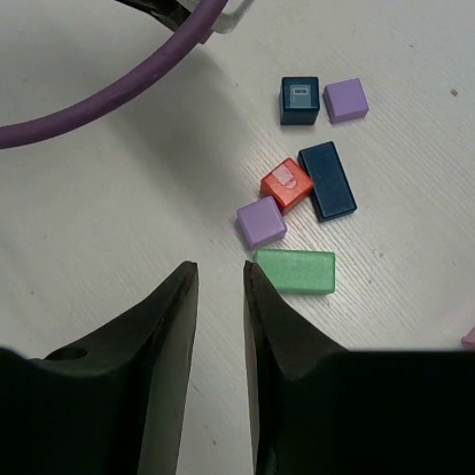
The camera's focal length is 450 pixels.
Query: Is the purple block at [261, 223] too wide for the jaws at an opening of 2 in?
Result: no
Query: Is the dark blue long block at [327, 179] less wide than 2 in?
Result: yes
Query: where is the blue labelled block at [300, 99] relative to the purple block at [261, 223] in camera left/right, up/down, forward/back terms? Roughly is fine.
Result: right by 1 in, then up by 4 in, then forward by 1 in
